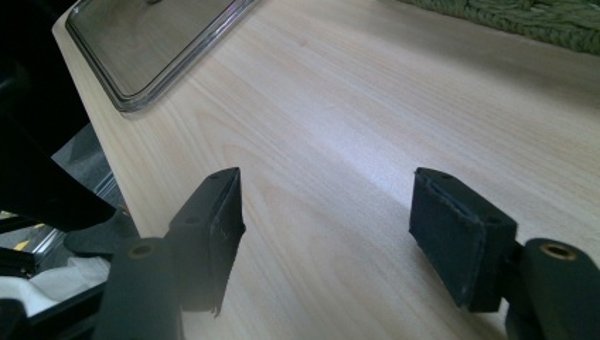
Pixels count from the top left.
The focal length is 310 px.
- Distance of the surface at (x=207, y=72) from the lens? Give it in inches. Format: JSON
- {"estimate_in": 8.7}
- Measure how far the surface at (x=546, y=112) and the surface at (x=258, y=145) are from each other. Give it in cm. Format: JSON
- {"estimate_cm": 13.0}
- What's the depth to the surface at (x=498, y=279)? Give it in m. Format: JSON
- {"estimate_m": 0.068}
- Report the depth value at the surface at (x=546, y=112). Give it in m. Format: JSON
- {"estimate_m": 0.118}
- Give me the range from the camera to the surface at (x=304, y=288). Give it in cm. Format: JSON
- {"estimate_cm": 12.7}
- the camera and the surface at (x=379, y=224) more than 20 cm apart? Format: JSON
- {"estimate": false}
